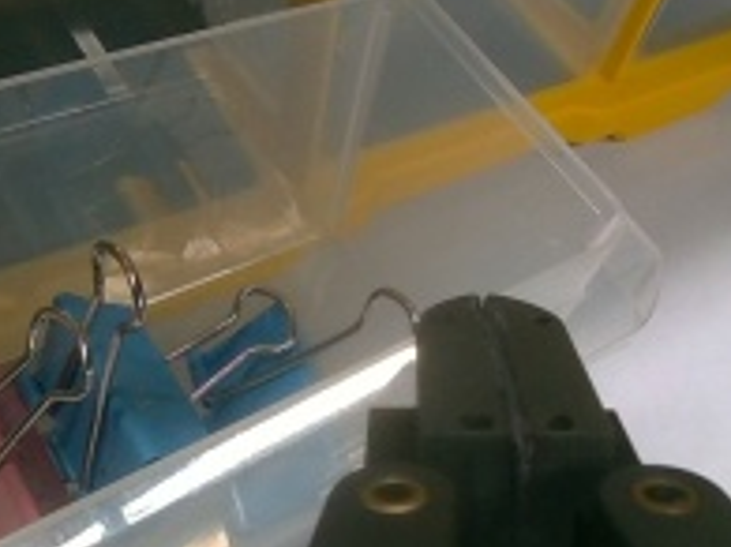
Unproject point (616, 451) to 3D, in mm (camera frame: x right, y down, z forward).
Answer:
(25, 18, 78)

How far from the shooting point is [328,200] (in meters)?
0.22

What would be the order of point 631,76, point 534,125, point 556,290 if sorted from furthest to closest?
point 631,76 > point 534,125 > point 556,290

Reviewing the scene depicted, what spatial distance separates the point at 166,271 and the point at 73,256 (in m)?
0.03

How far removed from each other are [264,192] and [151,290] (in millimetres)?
39

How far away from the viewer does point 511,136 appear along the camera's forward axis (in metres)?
0.15

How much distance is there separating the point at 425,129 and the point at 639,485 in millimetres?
110

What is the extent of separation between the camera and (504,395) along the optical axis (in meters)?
0.09

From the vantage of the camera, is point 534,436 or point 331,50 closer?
point 534,436

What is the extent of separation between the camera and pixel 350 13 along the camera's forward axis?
0.534ft

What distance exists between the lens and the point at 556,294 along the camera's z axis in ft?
0.40

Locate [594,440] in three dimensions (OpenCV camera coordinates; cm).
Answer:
(2.2, 1.6, 7.7)

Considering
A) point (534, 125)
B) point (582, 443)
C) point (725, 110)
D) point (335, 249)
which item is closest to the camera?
point (582, 443)

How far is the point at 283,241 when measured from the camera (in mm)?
229

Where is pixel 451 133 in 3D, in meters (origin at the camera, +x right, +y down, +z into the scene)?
(0.017, -0.028, 0.163)

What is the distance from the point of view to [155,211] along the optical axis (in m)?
0.20

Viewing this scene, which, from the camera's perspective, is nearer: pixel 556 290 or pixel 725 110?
pixel 556 290

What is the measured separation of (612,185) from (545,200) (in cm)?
15.5

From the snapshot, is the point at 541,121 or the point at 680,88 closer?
the point at 541,121

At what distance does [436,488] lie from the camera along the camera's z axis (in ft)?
0.24

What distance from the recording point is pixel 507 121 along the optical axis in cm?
14.5

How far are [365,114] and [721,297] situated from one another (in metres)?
0.15

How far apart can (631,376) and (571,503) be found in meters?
0.17
